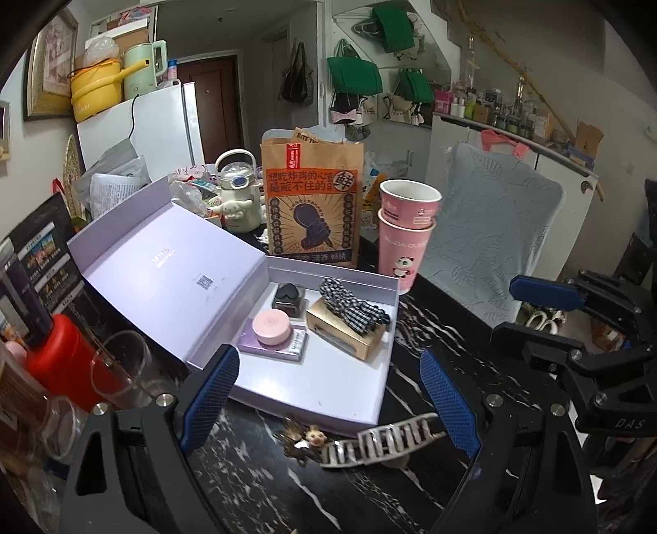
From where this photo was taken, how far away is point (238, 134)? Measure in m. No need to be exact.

3.26 m

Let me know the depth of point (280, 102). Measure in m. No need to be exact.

2.17 m

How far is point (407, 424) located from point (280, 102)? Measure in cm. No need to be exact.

287 cm

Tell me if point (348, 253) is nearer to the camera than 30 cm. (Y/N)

N

